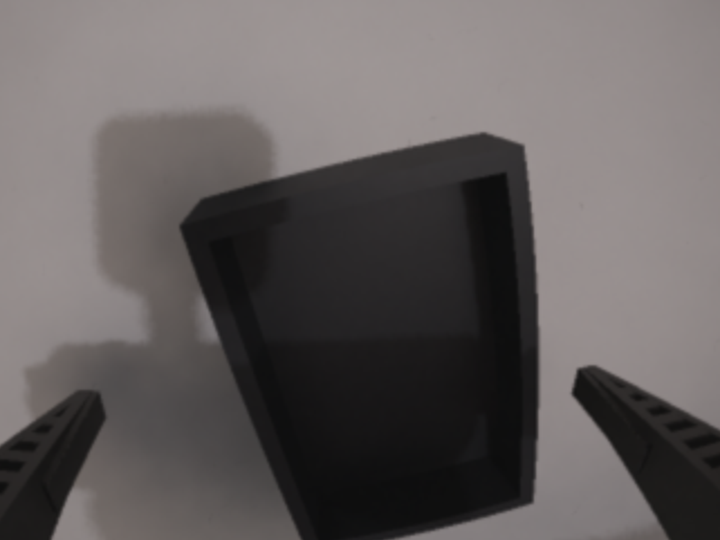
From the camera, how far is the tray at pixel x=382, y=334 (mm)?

I'd say 152 millimetres.

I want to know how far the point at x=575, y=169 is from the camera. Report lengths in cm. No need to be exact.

14 centimetres, roughly.

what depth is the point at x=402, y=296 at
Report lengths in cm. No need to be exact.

Around 15 centimetres.

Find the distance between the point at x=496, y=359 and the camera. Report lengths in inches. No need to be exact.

Estimated at 6 inches.

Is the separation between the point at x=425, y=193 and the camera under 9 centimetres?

nope

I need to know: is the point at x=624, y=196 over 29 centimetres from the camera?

nope

